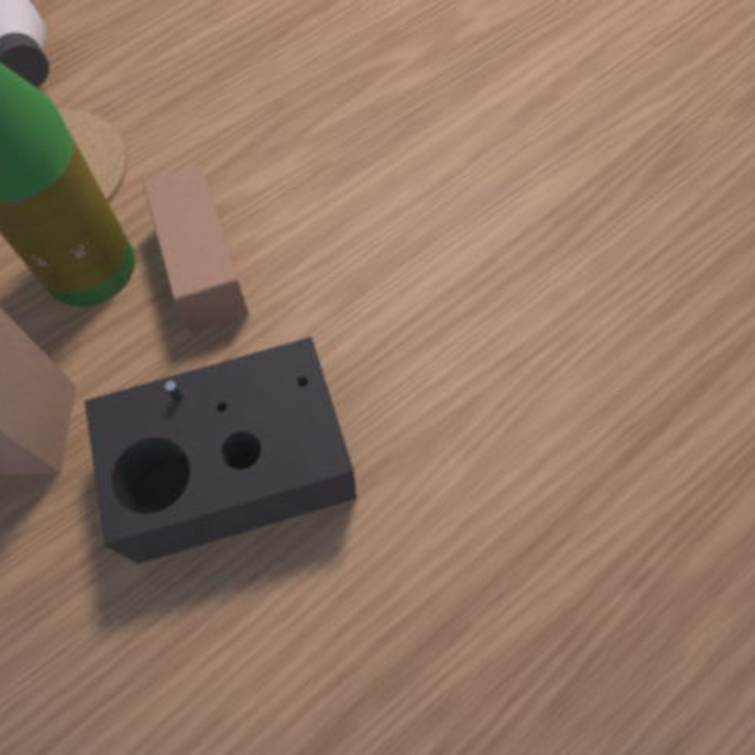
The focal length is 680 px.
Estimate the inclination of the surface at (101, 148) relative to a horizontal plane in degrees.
0 degrees
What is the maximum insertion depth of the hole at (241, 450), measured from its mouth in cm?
3.0cm
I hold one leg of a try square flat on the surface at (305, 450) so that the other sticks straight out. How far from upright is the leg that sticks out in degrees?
0 degrees
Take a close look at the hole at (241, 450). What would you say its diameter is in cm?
1.7cm
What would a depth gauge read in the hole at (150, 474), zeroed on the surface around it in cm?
3.4cm
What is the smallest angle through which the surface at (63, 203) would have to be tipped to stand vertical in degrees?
0 degrees
